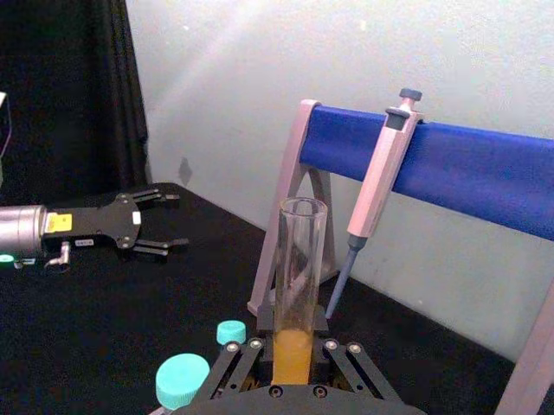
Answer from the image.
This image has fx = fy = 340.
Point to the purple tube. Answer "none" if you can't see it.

none

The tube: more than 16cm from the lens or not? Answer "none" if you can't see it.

no

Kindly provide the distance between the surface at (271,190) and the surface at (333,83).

23.3cm

